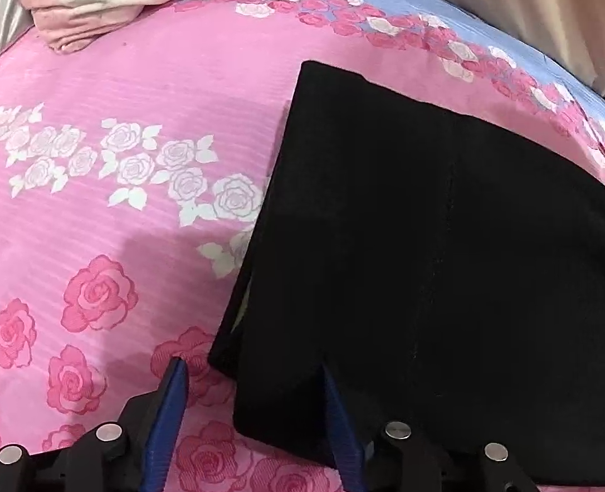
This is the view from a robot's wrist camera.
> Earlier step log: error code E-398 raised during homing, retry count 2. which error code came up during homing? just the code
E-398
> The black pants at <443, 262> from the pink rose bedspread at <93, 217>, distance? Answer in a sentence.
distance from the black pants at <443, 262> to the pink rose bedspread at <93, 217> is roughly 165 millimetres
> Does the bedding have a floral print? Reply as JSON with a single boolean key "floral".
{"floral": true}
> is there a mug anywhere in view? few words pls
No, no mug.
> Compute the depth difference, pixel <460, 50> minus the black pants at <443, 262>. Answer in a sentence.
The additional distance from the camera to pixel <460, 50>, beyond the black pants at <443, 262>, is 151 millimetres.
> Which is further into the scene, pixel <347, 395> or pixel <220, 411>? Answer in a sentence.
Between pixel <347, 395> and pixel <220, 411>, the more distant from the lens is pixel <220, 411>.
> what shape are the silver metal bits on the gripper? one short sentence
They are small and round, like discs.
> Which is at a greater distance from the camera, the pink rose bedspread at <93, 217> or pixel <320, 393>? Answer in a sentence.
Of the pink rose bedspread at <93, 217> and pixel <320, 393>, the one farther from the camera is the pink rose bedspread at <93, 217>.
